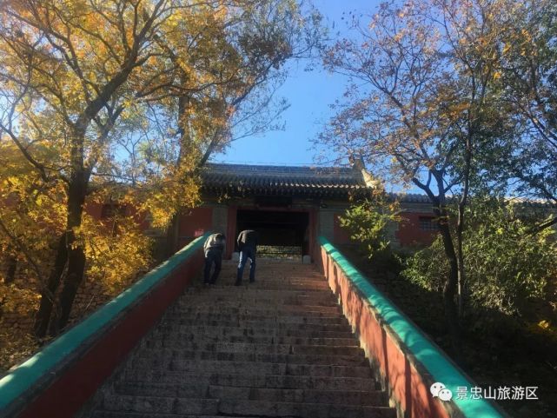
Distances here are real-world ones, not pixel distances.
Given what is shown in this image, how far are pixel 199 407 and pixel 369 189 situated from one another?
9815 millimetres

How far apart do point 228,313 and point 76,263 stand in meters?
2.99

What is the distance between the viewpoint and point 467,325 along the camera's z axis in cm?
995

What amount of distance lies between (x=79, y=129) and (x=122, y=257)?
8.51 ft

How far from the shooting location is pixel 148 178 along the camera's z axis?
27.9 feet

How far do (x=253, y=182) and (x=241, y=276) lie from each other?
18.2ft

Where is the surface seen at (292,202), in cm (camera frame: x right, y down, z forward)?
(44, -19, 1430)

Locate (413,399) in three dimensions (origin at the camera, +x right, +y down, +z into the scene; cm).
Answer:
(112, 159, 382)

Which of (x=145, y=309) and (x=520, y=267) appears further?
(x=520, y=267)

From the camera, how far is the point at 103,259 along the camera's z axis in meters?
8.24

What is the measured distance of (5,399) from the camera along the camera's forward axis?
3.08 meters

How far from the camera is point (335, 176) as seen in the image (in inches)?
589

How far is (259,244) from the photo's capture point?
68.3ft

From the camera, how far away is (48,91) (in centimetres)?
729

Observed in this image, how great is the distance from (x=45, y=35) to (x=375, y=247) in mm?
9577

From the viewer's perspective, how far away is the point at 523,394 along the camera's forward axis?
745 centimetres

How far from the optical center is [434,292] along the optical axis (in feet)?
37.2

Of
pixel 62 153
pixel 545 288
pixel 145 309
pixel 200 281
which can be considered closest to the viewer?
pixel 145 309

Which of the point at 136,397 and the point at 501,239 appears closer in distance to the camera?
the point at 136,397

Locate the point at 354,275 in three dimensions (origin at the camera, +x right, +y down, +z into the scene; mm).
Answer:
(1143, 998, 6906)

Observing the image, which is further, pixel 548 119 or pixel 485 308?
pixel 485 308

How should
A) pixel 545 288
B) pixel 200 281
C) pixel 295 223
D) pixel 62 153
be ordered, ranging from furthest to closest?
pixel 295 223 > pixel 545 288 > pixel 200 281 > pixel 62 153

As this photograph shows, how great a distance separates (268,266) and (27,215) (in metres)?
5.62
